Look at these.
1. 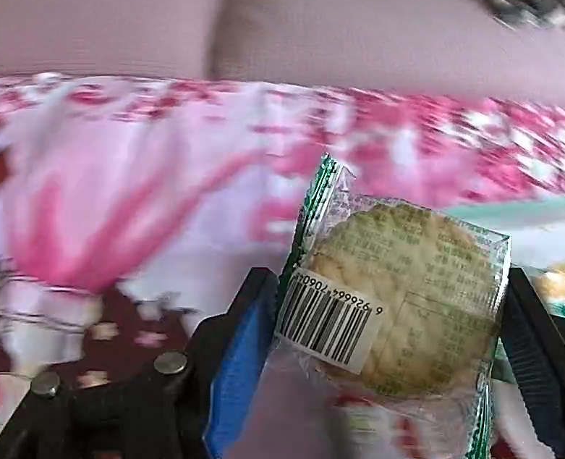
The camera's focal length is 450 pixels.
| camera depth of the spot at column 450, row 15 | 48.1 centimetres. |
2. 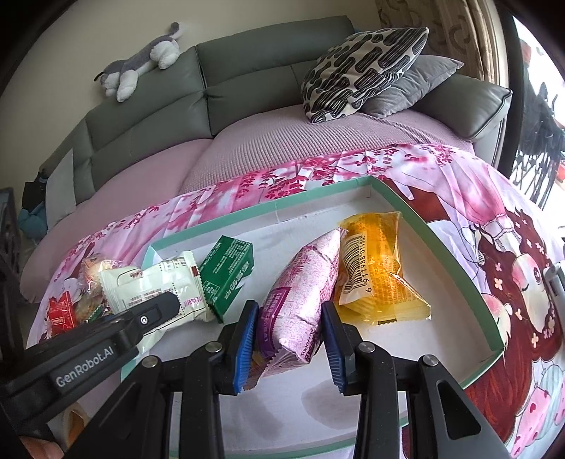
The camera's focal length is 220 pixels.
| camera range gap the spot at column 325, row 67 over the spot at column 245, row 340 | 33.8 centimetres. |
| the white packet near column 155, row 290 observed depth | 13.5 centimetres. |
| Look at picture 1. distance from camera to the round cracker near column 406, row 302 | 10.2 centimetres. |
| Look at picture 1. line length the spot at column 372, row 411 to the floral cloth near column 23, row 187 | 27.0 centimetres. |
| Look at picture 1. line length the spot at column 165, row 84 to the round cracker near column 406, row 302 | 33.3 centimetres. |
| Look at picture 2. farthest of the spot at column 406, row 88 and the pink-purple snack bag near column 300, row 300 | The spot at column 406, row 88. |
